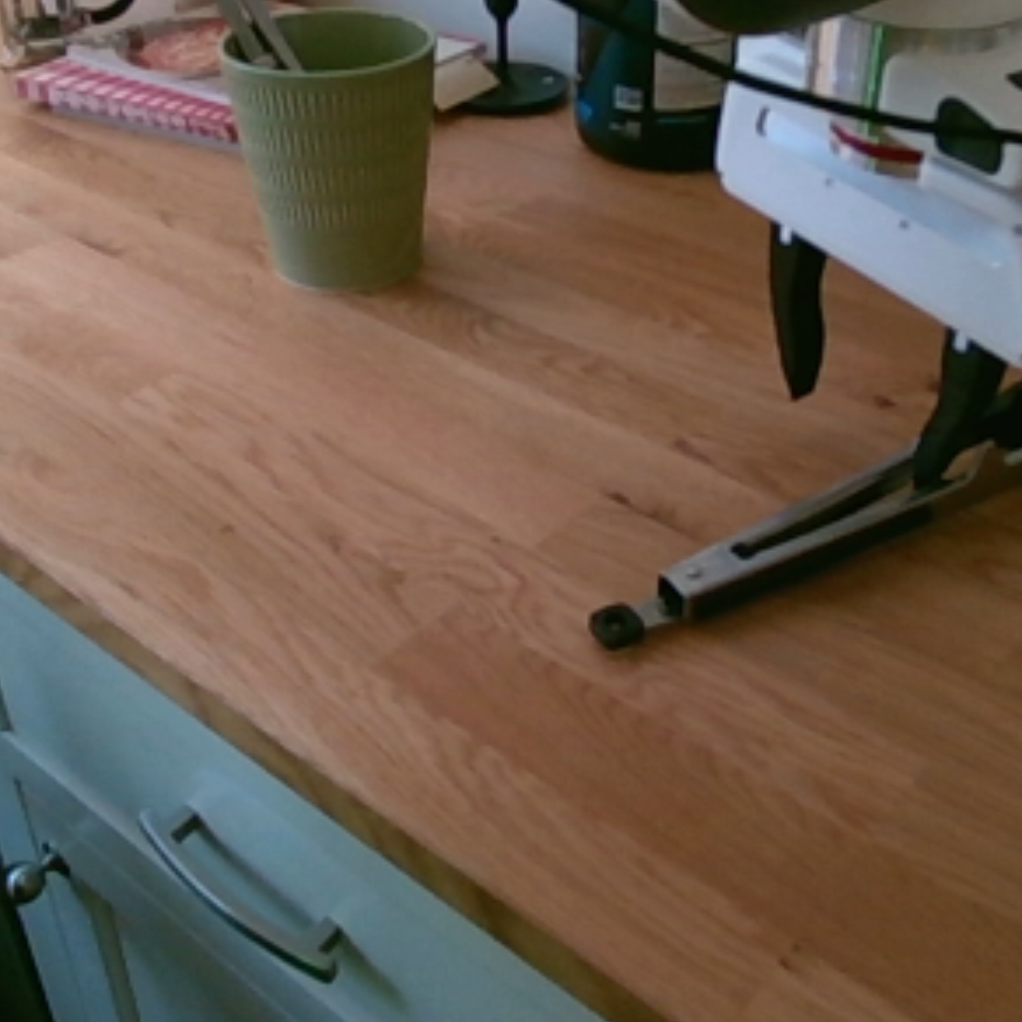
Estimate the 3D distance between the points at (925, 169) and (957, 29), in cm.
5.4
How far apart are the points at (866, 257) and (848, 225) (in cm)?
1.6
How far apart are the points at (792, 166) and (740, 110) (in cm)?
4.0
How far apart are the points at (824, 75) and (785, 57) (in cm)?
7.2
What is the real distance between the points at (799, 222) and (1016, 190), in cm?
13.4
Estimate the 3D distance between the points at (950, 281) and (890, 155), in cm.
5.6
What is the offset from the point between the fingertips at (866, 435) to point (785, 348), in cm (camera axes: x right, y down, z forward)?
-3.7, -4.2, 1.2
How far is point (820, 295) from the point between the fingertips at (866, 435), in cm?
7.1
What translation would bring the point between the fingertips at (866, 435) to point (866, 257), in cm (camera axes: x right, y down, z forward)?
-1.5, -8.0, -7.1
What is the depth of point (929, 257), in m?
0.558
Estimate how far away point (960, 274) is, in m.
0.546
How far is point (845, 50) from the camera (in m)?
0.522
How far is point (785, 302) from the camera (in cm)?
66.1
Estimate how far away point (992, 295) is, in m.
0.536
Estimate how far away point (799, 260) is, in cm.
64.1
